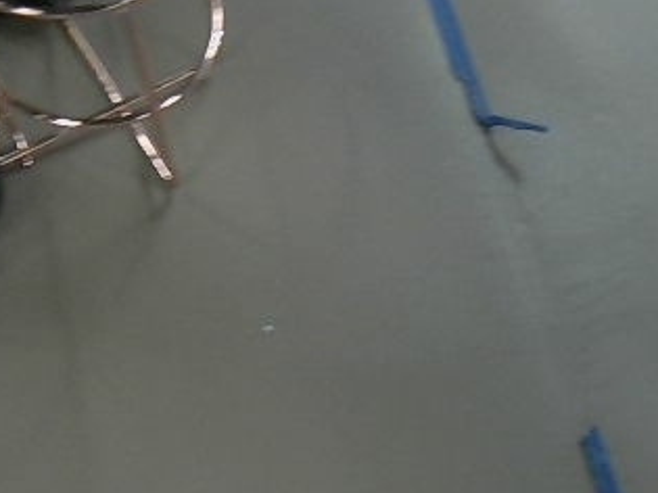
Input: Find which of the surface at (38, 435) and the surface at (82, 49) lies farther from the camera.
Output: the surface at (82, 49)
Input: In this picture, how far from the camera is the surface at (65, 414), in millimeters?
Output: 346 millimetres
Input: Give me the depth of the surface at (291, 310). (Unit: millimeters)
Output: 369 millimetres
